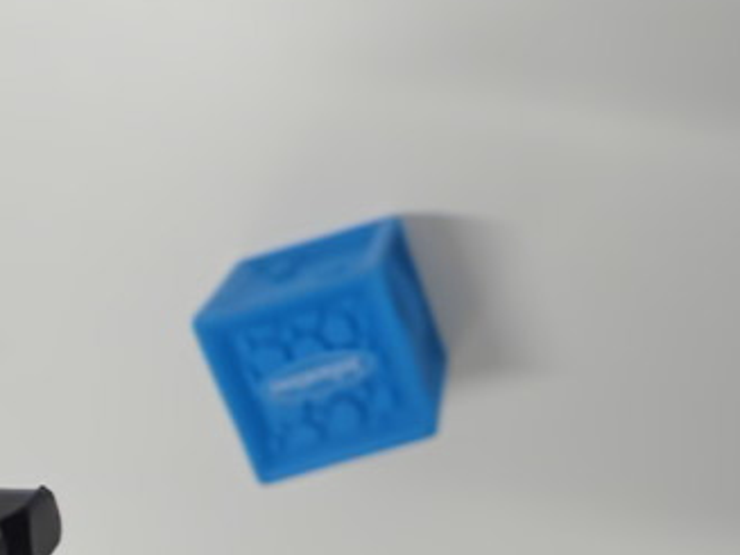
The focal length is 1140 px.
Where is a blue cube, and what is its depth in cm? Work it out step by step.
Location: (320, 334)
Edge pixels: (218, 383), (433, 319)
Span in the image = √((433 − 218)² + (383 − 319)²) = 224 px
True span ≈ 6.7 cm
Depth = focal length × true span ÷ span in the image = 1140 × 6.7 ÷ 224 = 34.1 cm
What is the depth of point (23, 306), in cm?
36.8
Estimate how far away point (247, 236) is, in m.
0.36
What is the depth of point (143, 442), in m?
0.38
